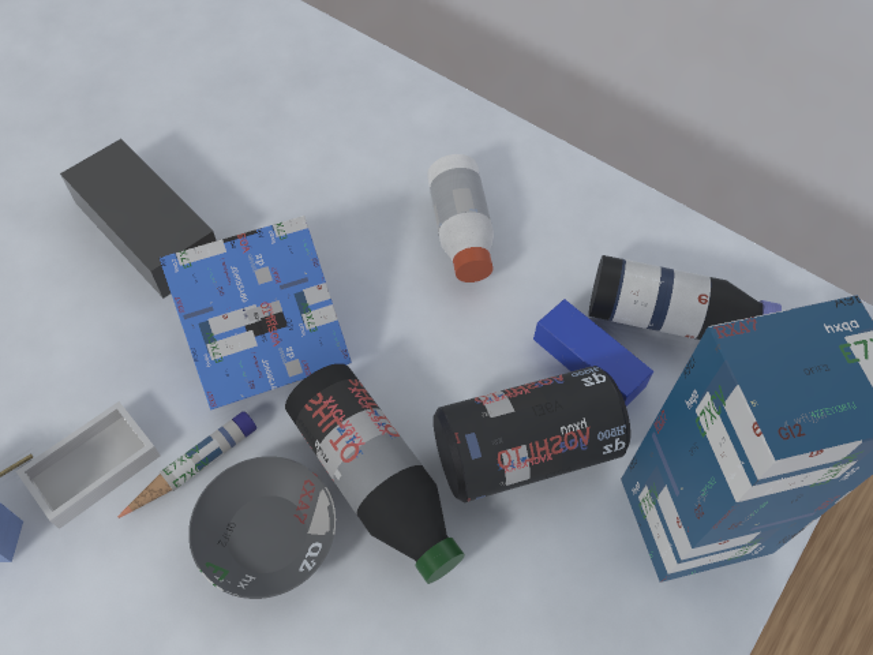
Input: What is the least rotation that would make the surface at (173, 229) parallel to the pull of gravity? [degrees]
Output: 90
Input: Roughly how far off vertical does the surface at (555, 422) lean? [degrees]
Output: 73
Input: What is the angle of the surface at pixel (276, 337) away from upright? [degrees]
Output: 57
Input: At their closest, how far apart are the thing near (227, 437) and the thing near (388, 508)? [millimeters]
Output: 26
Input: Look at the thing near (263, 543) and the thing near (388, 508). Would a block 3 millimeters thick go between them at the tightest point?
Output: yes
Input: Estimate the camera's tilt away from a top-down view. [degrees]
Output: 31
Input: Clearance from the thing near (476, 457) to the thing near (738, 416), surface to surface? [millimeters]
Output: 6
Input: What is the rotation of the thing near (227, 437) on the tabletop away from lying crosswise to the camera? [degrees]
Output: 42
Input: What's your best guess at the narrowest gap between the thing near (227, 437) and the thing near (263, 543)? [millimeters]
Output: 23
